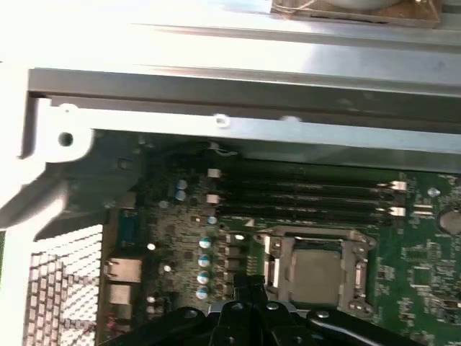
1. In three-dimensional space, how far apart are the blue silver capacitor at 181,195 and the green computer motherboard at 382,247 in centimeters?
Somewhere around 17.5 cm.
